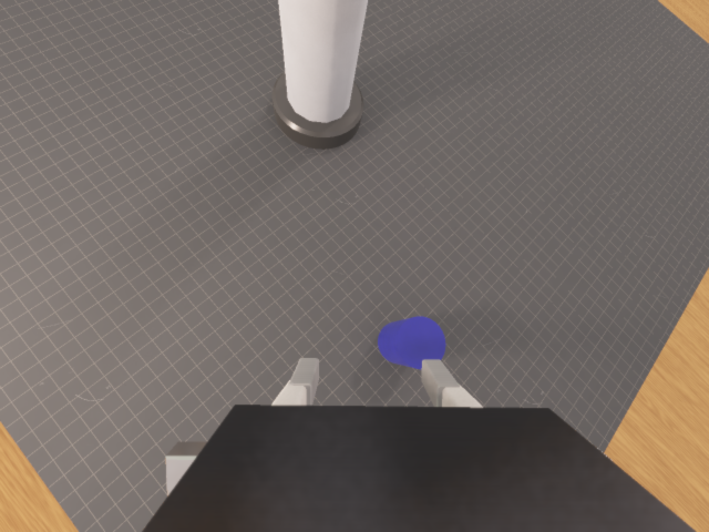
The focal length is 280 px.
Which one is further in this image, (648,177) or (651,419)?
(651,419)

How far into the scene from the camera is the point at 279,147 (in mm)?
273

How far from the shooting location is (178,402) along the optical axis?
0.674 feet

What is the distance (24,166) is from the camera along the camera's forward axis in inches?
9.11

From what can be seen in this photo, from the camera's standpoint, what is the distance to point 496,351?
25.4cm

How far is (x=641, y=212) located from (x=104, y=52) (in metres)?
0.600

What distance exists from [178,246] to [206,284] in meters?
0.041

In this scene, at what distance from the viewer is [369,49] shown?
326 millimetres

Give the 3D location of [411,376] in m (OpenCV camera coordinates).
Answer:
(0.048, 0.094, 0.237)

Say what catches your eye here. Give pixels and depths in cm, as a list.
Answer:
- cylinder (411,341): 19.0 cm

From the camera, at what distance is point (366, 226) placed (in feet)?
0.873

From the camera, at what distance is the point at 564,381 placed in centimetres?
25.7

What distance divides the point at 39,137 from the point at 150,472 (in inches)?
11.32

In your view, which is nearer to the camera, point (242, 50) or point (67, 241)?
point (67, 241)

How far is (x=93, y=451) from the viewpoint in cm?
19.0

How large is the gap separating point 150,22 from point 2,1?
0.420 ft

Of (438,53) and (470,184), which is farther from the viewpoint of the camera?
(438,53)

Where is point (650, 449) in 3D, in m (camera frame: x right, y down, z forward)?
(1.001, 0.619, 0.942)
